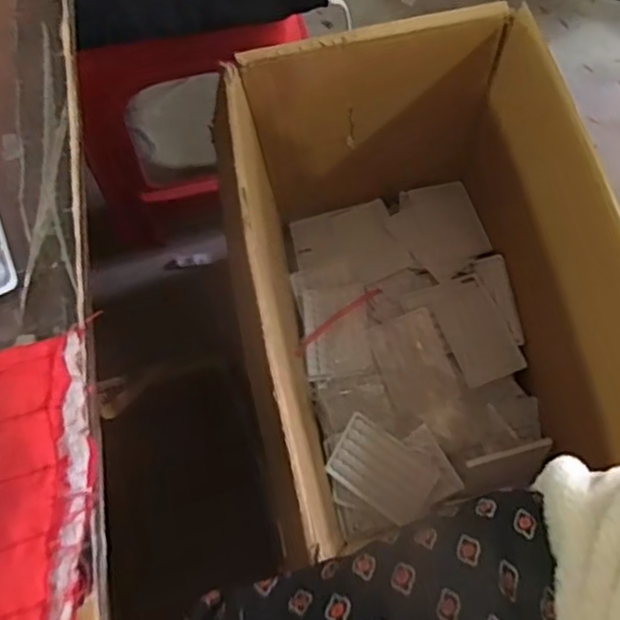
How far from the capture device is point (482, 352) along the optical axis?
0.96m

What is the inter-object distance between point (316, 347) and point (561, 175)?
435 mm

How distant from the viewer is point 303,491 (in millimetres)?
556

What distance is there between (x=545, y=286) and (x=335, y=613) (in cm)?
59.5

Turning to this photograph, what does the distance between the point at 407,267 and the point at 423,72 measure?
0.35 metres

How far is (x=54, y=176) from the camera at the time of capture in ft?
1.31

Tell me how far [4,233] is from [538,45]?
51.7 cm

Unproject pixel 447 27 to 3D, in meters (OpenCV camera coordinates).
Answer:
(0.143, -0.292, 0.659)

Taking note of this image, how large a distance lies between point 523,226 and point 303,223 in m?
0.36

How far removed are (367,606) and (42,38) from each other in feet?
1.22

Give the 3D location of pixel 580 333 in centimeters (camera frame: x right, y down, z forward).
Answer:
(29.8, 2.4, 73.8)

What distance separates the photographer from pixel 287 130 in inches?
31.59

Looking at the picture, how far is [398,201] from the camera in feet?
3.42

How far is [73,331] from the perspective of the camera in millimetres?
375

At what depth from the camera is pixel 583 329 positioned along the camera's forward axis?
0.73 meters

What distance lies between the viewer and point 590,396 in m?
0.73

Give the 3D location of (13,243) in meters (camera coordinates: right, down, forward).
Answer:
(-0.161, -0.039, 0.389)

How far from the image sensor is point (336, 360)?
0.97 metres
